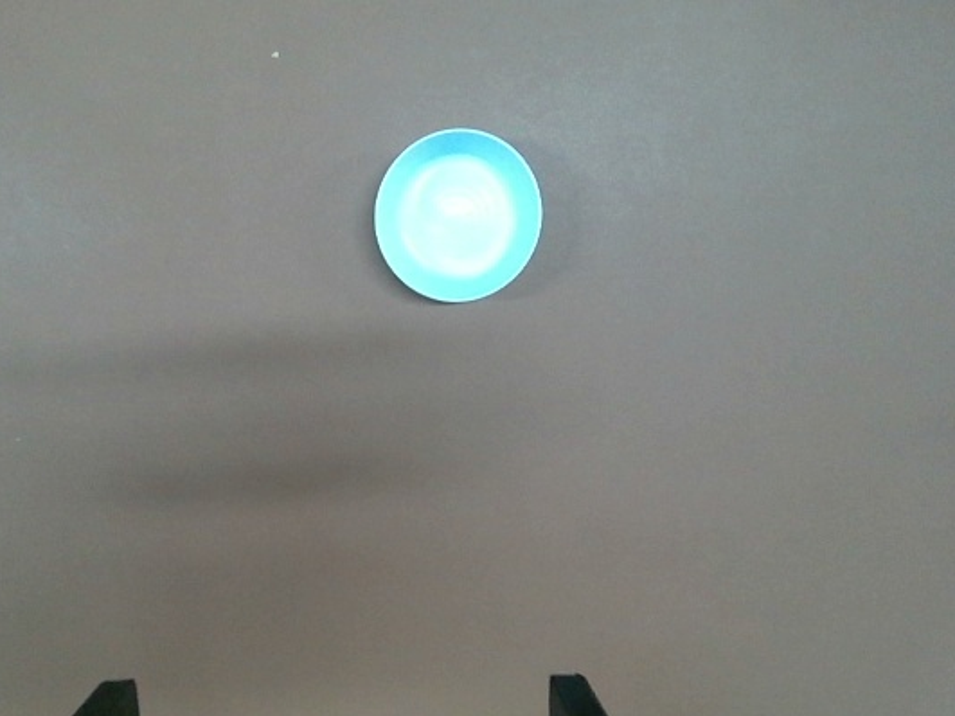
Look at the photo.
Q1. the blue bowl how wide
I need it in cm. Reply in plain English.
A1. My estimate is 12 centimeters.

